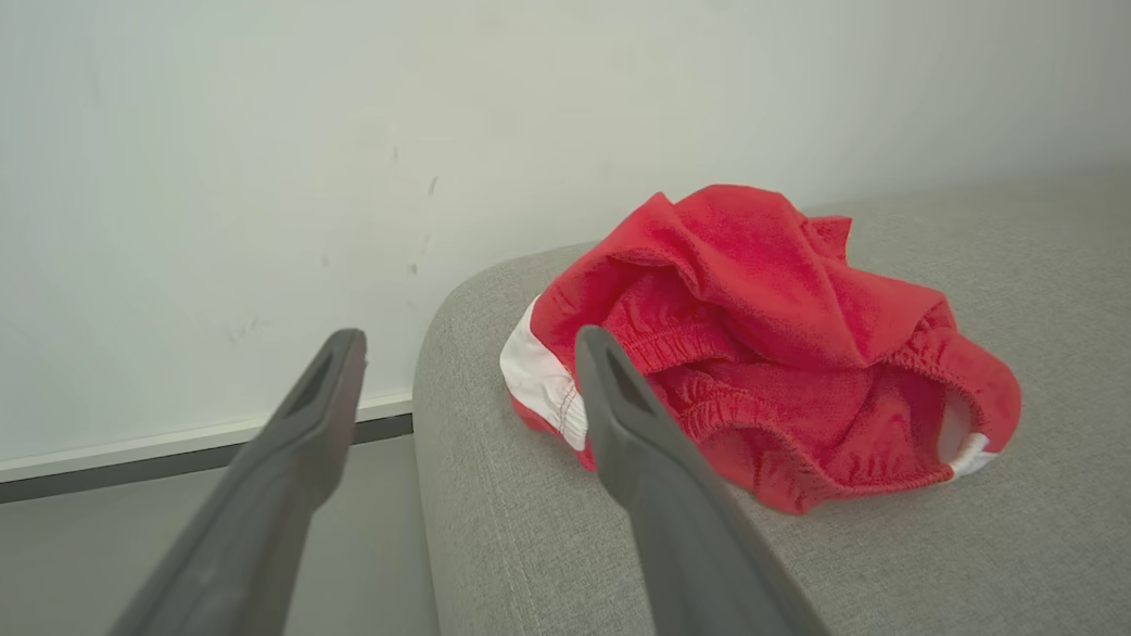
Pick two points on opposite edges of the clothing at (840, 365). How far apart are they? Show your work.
Actual span ≈ 20.3 cm
Opposite edges: (537, 298), (1019, 405)
Span in the image = √((1019 − 537)² + (405 − 298)²) = 494 px
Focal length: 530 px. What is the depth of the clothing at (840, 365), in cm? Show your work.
Distance = focal length × actual span ÷ span in the image = 530 × 20.3 ÷ 494 = 21.8 cm
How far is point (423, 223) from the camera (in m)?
0.544
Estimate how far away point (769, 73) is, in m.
0.510
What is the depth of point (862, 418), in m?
0.224
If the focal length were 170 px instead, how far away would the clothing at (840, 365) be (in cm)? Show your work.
Distance = focal length × actual span ÷ span in the image = 170 × 20.3 ÷ 494 = 7.0 cm
